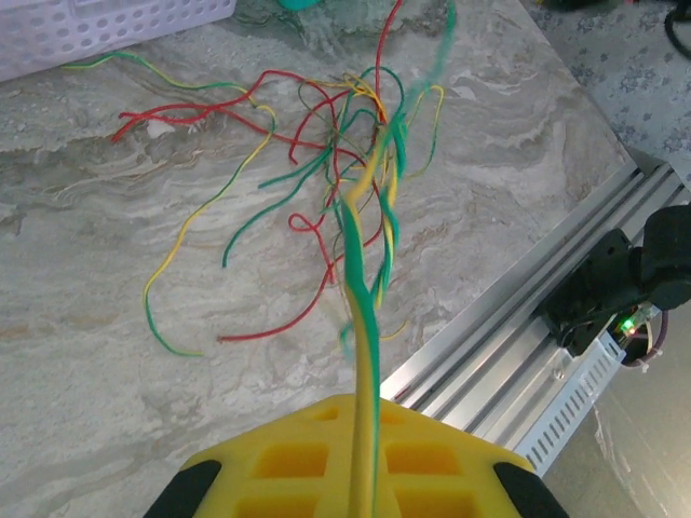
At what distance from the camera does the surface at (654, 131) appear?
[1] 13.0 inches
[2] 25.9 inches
2
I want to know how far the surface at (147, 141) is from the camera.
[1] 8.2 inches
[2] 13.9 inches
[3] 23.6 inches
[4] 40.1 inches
2
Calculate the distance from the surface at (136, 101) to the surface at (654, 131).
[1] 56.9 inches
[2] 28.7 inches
2
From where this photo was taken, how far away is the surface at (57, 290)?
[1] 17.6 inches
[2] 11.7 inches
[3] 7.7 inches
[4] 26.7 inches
2
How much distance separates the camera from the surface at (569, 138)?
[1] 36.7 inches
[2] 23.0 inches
2
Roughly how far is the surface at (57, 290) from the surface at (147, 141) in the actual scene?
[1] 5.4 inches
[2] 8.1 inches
1
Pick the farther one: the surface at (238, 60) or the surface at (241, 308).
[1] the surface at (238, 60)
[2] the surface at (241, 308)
1
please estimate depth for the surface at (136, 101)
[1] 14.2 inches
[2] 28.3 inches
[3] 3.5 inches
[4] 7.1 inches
1
